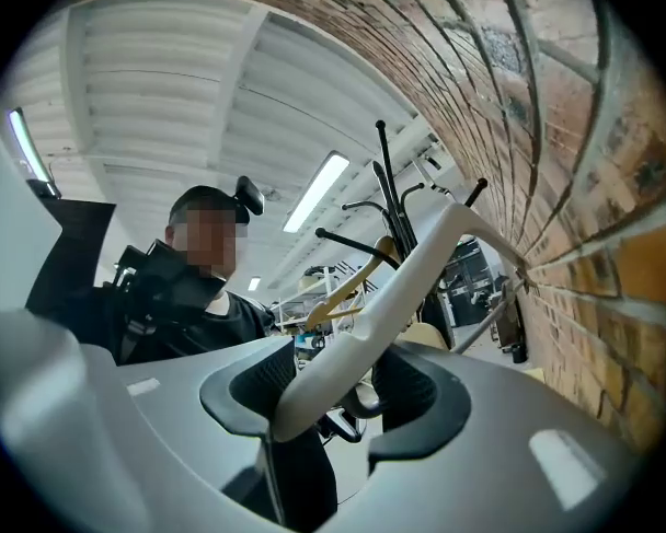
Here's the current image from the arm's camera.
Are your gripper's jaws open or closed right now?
Open, with a gap between them
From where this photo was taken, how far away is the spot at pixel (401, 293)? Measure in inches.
3 inches from the camera.
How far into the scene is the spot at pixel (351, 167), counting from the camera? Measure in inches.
About 69 inches from the camera.
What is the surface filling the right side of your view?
A brick wall
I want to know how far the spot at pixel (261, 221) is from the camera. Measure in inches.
It's about 96 inches away.
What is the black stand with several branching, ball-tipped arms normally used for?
It is normally used for hanging up coats, hats and other clothing.
